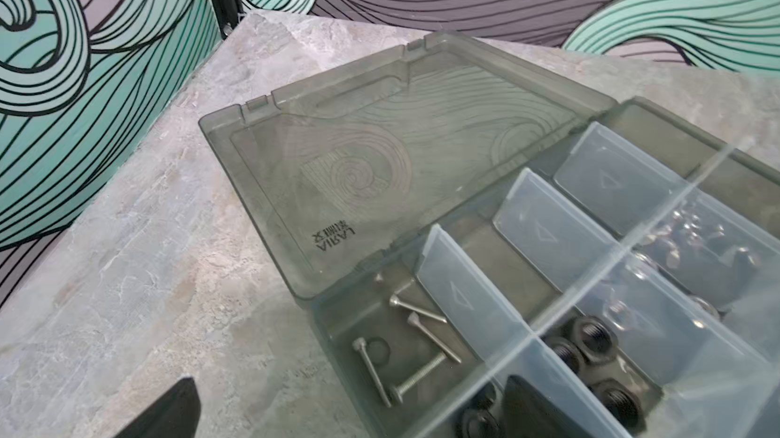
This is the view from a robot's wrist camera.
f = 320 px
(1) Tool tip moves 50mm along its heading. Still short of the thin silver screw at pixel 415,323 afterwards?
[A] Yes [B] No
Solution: A
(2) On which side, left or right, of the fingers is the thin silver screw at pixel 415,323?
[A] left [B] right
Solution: B
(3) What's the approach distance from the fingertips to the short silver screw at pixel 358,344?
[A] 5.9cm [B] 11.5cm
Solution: A
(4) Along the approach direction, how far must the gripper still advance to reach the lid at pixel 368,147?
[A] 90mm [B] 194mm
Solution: B
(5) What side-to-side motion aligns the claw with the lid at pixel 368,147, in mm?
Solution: 13mm to the right
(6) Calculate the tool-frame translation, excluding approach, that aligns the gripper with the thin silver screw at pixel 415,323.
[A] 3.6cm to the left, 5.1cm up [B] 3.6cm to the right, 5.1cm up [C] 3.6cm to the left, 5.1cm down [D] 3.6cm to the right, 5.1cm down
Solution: D
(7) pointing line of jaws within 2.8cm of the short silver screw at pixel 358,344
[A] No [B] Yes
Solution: A
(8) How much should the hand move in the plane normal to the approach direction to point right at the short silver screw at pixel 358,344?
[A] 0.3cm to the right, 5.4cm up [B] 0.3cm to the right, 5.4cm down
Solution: B
